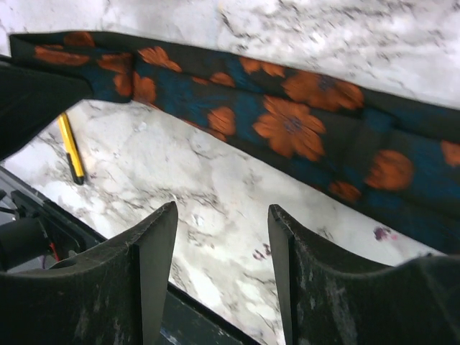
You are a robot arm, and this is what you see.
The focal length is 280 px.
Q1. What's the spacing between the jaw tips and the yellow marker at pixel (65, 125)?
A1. 254 mm from the fingertips.

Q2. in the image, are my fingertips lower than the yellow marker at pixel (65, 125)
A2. Yes.

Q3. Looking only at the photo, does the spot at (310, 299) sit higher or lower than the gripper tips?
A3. In the photo, the spot at (310, 299) appears lower than the gripper tips.

